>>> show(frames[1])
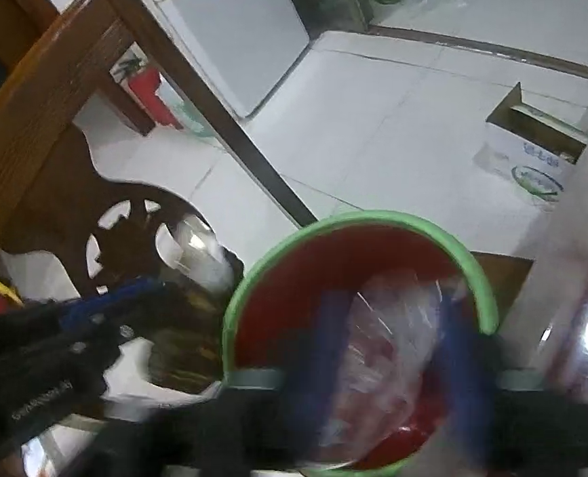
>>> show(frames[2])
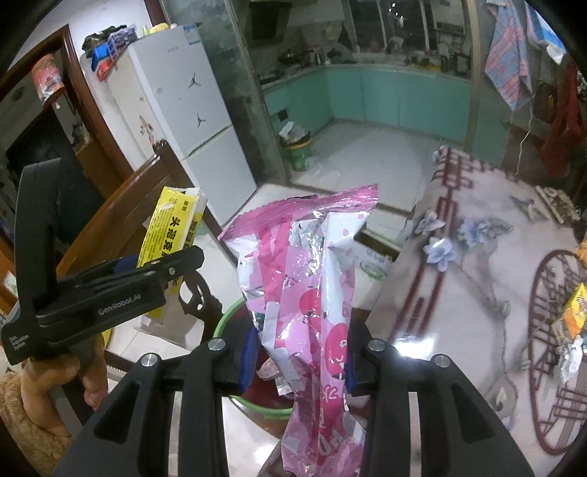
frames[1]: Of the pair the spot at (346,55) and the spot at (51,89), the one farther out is the spot at (346,55).
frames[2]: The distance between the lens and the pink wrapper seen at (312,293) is 0.09 m.
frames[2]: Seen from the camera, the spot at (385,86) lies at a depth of 1.78 m.
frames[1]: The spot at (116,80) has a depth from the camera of 1.70 m.
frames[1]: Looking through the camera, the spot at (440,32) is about 1.38 m away.
